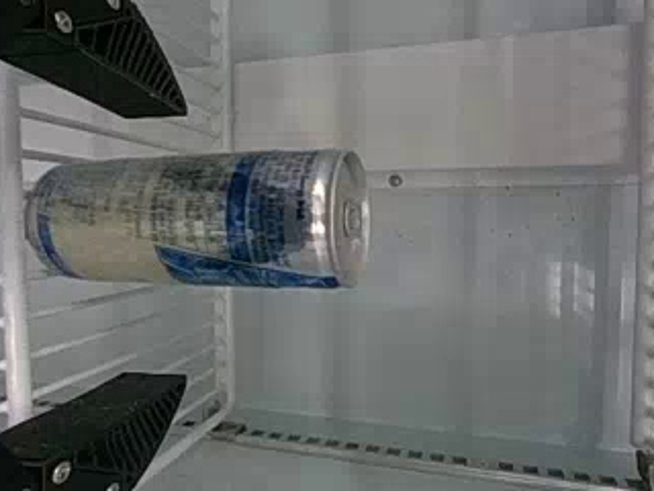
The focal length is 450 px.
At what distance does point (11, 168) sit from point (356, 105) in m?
0.207

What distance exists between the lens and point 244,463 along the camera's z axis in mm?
287

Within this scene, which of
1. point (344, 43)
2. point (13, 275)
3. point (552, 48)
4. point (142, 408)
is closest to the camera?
point (142, 408)

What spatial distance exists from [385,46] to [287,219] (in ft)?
0.748

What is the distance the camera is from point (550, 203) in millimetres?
285

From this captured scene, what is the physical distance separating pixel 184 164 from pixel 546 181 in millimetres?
229

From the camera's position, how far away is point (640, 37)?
0.818 feet

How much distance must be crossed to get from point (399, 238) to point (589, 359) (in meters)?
0.150

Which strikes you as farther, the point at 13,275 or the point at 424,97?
the point at 424,97

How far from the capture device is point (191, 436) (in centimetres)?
29.2

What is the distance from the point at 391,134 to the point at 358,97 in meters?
0.035

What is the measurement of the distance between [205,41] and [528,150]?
243 mm

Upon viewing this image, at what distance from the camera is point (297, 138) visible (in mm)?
325

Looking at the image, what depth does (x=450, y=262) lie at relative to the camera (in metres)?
0.309

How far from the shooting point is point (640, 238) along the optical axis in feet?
0.796

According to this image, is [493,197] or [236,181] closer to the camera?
[236,181]

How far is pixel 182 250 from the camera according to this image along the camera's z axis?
161 millimetres

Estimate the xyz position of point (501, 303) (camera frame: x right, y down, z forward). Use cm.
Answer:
(12.1, 4.0, 30.1)

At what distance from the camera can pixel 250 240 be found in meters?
0.151

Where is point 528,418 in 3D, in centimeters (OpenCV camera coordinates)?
(14.0, 12.0, 30.1)

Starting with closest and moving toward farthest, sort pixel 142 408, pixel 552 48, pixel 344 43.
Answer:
pixel 142 408
pixel 552 48
pixel 344 43

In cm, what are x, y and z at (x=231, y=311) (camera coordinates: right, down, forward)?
(-7.2, 5.1, 34.3)

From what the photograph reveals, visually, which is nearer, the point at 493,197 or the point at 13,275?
the point at 13,275
